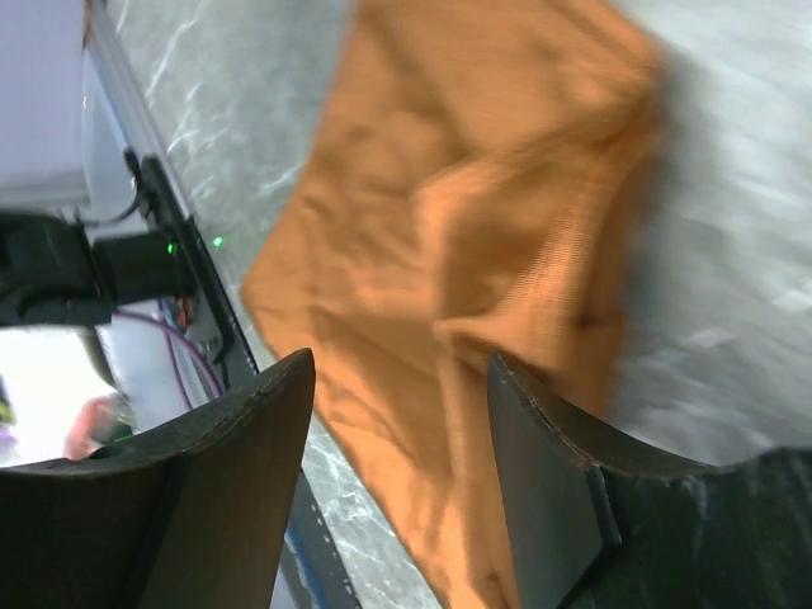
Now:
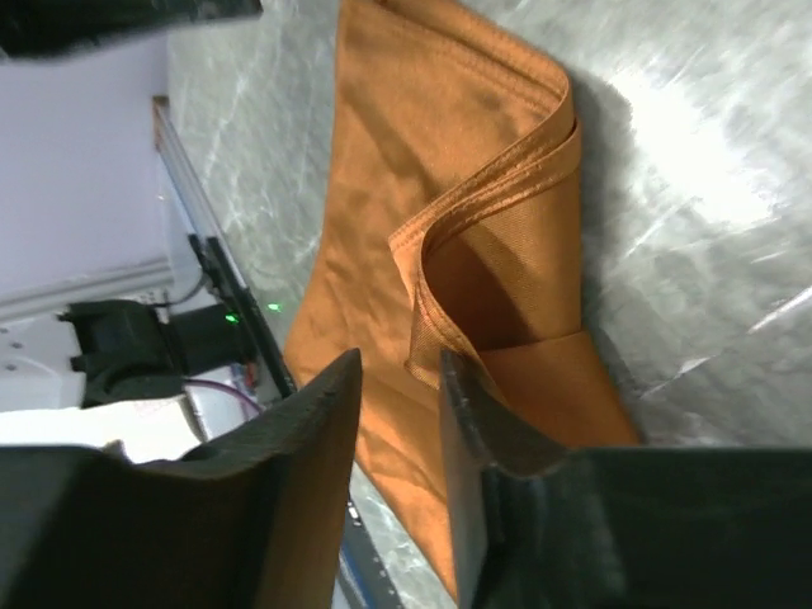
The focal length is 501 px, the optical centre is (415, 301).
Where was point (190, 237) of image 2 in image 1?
[127, 154]
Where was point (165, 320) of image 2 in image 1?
[91, 242]
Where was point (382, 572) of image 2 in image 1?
[319, 520]
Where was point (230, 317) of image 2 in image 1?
[169, 247]
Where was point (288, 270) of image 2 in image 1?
[249, 203]
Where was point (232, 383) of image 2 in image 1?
[160, 319]
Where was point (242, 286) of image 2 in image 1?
[185, 214]
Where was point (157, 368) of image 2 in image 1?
[82, 294]
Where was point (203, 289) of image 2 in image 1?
[136, 213]
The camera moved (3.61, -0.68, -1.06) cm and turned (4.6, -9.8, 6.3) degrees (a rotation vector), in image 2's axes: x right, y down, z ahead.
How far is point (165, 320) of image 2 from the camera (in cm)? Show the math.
Match in image 1: (91, 242)
Lens distortion: small
With the camera's turn undone = (91, 242) rotated by (-4.6, 9.8, -6.3) degrees = (200, 314)
Shift in x = 200 - 165 = 35 px
Pixels from centre = 200 - 415 = -215 px
Depth = (focal length * move right - pixels from centre * move ahead) / shift = (501 * 3.61 - (-215) * (-1.06)) / 35 = (1808.61 - 227.9) / 35 = 1580.71 / 35 = 45.2 cm
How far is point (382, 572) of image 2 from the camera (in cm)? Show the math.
Match in image 1: (319, 520)
Lens distortion: small
With the camera's turn undone = (319, 520) rotated by (-4.6, 9.8, -6.3) degrees = (431, 571)
Shift in x = 431 - 382 = 49 px
Pixels from centre = 431 - 415 = 16 px
Depth = (focal length * move right - pixels from centre * move ahead) / shift = (501 * 3.61 - 16 * (-1.06)) / 49 = (1808.61 - (-16.96)) / 49 = 1825.57 / 49 = 37.3 cm
